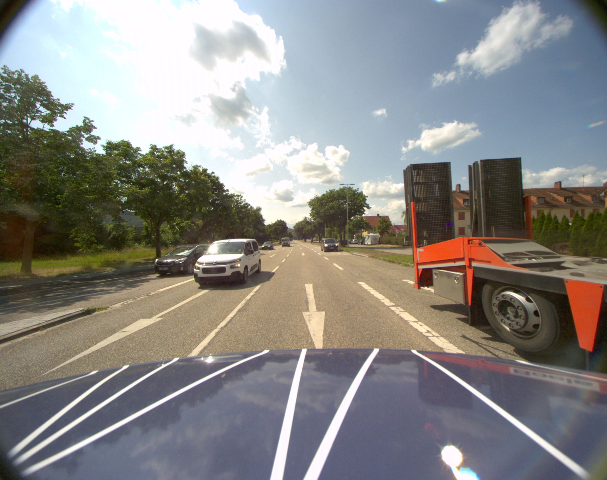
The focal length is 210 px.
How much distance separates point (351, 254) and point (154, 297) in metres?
17.4

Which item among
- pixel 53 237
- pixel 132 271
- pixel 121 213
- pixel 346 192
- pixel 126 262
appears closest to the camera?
pixel 132 271

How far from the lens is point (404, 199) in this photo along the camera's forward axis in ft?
16.7

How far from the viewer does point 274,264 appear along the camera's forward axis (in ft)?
52.5

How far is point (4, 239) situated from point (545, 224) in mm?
53039

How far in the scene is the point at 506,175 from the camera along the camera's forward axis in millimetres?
4636

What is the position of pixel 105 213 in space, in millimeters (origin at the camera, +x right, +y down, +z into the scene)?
(-12687, -1842, 13570)

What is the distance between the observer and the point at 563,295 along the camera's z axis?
2036 mm

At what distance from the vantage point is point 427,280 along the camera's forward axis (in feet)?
14.9

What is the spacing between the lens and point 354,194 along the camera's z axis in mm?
35692

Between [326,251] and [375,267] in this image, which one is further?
[326,251]

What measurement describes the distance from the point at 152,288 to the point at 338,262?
36.1 ft

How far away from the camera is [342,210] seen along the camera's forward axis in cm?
3508

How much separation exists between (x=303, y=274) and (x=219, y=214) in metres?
24.2

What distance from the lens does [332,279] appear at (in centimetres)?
902

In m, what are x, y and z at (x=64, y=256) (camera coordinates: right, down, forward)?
(-24.64, 1.49, 21.89)

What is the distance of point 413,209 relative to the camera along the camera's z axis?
4508 mm

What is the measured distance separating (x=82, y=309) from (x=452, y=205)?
9.91m

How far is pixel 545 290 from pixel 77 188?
18.9 m

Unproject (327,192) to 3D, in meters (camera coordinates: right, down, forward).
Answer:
(4.55, -9.89, 42.43)

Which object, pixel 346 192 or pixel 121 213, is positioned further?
pixel 346 192

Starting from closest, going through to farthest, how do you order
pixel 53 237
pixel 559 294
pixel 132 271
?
pixel 559 294
pixel 132 271
pixel 53 237

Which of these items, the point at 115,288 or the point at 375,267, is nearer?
the point at 115,288
